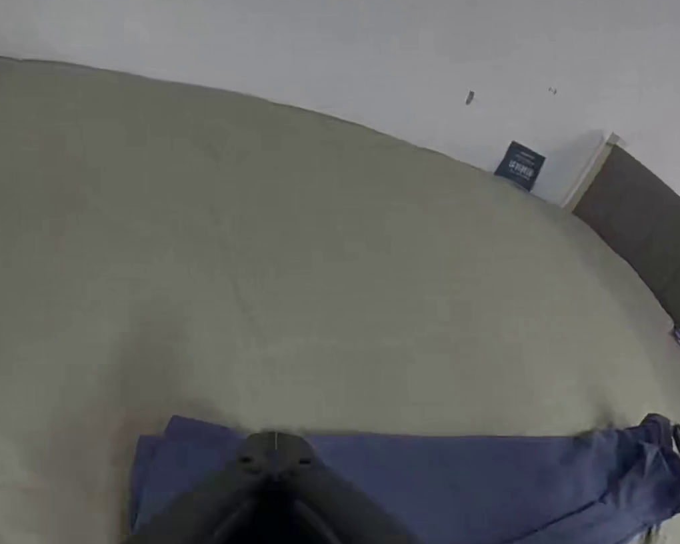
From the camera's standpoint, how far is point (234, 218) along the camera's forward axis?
1.398ft

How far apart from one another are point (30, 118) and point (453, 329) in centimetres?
69.9

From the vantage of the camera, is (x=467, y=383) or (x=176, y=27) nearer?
(x=467, y=383)

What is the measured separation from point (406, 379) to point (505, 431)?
123 mm

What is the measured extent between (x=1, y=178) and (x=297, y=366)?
0.413m

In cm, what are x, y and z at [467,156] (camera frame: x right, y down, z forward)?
(41.1, -36.4, 113.8)

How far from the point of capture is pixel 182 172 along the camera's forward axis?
46.2 centimetres

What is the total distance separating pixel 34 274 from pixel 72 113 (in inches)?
15.93

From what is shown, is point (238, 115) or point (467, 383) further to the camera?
point (238, 115)

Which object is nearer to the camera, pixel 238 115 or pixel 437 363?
pixel 437 363

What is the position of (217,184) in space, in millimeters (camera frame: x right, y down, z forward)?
(-158, -117, 469)

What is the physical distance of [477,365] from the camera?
1.304ft

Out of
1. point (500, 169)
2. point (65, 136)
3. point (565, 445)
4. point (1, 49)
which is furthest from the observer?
point (500, 169)

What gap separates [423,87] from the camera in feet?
3.159

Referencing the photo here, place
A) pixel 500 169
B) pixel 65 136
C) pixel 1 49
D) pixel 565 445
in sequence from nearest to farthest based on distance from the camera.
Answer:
pixel 565 445, pixel 65 136, pixel 1 49, pixel 500 169

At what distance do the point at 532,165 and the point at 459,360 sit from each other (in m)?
1.077

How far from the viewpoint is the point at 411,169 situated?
0.813m

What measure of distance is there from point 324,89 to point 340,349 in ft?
2.611

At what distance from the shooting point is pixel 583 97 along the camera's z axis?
3.420 ft

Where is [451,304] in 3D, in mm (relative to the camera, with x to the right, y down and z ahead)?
(140, 40, 465)

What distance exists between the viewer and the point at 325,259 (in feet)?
1.417

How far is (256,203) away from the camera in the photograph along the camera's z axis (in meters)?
0.467

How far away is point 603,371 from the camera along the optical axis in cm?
51.4
